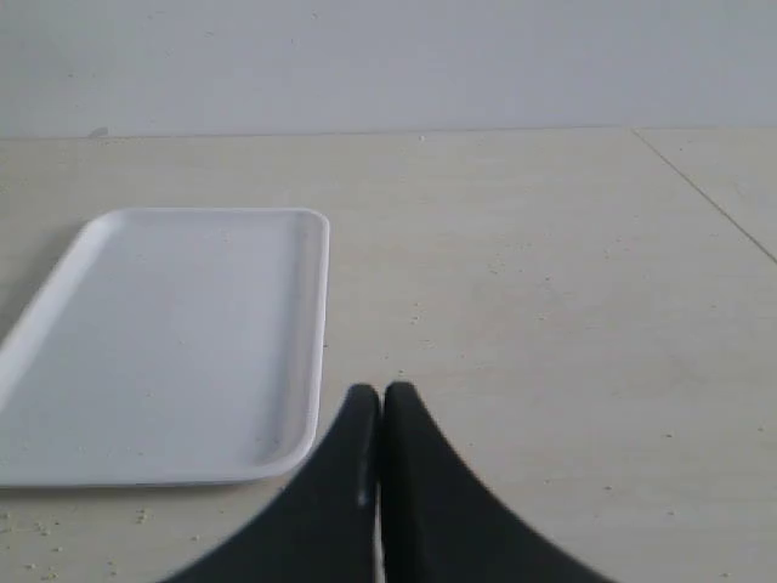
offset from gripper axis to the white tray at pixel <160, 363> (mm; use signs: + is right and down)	(-136, 116)
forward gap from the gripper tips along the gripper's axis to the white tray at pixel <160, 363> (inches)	9.0
